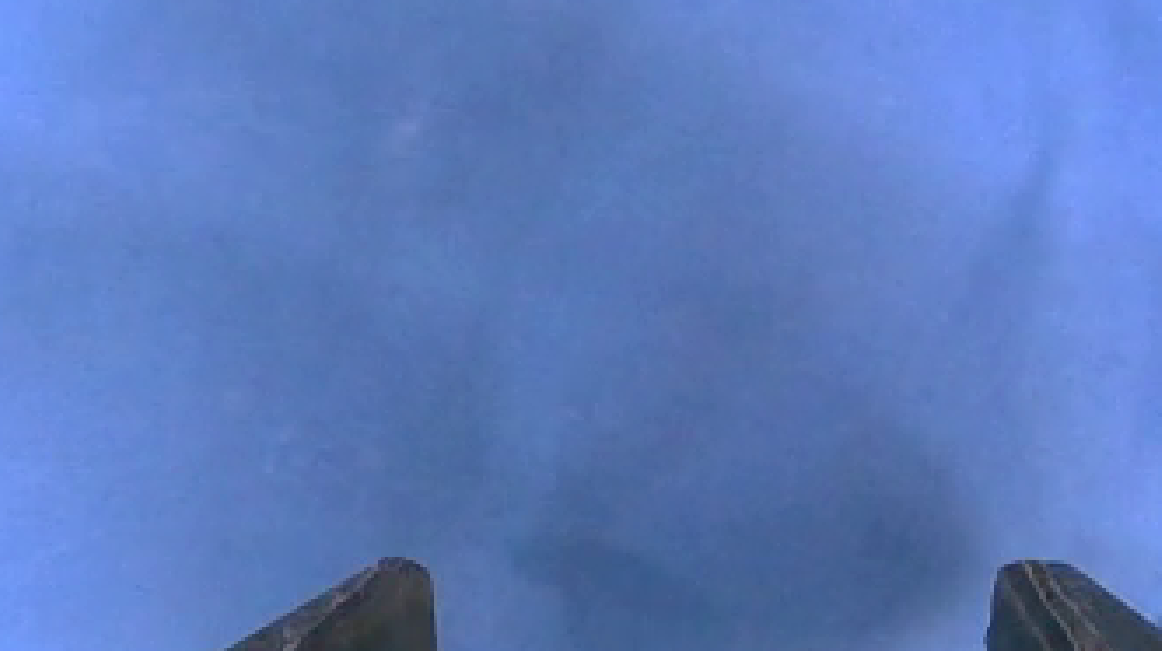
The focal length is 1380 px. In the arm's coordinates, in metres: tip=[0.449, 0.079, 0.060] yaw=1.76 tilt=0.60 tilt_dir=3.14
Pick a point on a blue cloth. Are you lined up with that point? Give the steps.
Blue cloth: pixel (691, 110)
Going straight down, the gripper lands at: (678, 479)
Gap right in the image ~ 0.002 m
Gap up in the image ~ 0.047 m
Image right, in the arm's axes = (cos(yaw), sin(yaw)) = (cos(1.76), sin(1.76)) = (-0.188, 0.982)
Image up, in the arm's axes = (-sin(yaw), cos(yaw)) = (-0.982, -0.188)
Move = gap right * image right + gap up * image up = 0.002 * (-0.188, 0.982) + 0.047 * (-0.982, -0.188) = (-0.047, -0.007) m
Target = tip + move = (0.449, 0.079) + (-0.047, -0.007) = (0.402, 0.072) m
Distance to move = sqrt((-0.047)**2 + (-0.007)**2) = 0.048 m
Lined up (within 0.02 m)? 0.048 >= 0.02, so no
